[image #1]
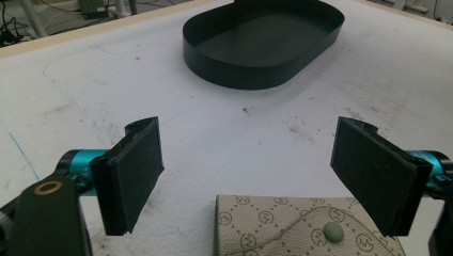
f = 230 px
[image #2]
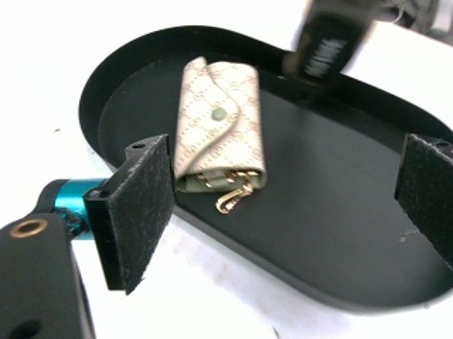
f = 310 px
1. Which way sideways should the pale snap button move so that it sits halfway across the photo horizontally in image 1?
Left
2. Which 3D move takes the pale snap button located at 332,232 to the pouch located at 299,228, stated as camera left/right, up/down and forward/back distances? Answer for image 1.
Left: 17 millimeters / up: 2 millimeters / forward: 2 millimeters
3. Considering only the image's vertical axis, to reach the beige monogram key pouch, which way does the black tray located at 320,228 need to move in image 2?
Up
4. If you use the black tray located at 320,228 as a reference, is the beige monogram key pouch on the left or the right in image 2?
Left
